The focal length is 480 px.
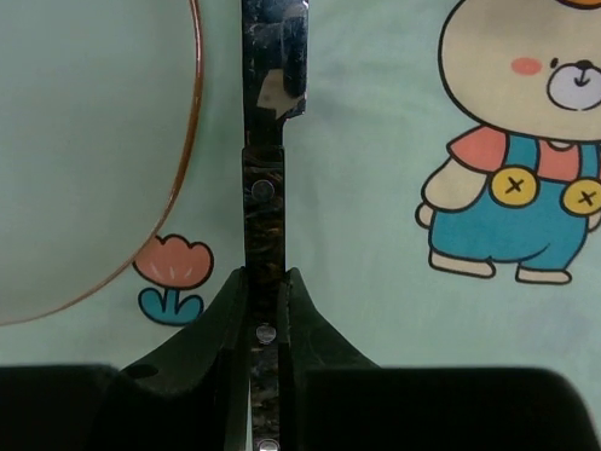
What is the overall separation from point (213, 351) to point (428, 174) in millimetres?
114

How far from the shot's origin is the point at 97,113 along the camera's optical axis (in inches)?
6.56

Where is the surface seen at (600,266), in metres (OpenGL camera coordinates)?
(0.111, -0.015, -0.180)

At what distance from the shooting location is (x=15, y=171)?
0.569ft

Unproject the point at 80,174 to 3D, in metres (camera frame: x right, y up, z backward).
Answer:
(-0.082, 0.019, -0.174)

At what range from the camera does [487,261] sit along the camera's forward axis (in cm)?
18.0

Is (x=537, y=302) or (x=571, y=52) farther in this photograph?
(x=537, y=302)

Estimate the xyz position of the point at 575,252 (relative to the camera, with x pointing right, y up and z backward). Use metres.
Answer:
(0.101, -0.010, -0.178)

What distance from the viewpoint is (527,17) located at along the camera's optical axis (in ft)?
0.51

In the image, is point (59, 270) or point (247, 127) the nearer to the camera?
point (247, 127)

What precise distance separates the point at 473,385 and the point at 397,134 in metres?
0.14

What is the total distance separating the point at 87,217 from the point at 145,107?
0.05 m

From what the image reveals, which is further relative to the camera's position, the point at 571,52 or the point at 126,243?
the point at 126,243

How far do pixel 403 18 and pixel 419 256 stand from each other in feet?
0.28

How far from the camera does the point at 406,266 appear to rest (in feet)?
0.60

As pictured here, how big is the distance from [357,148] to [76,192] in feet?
0.35

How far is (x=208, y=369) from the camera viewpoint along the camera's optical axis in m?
0.07

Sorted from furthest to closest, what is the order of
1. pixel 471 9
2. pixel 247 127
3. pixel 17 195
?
pixel 17 195 → pixel 471 9 → pixel 247 127

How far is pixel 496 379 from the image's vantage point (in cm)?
3.4

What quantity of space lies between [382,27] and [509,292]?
4.25 inches

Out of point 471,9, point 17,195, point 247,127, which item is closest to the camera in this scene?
point 247,127

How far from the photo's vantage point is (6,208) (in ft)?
0.58

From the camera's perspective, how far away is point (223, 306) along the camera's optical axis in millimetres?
109
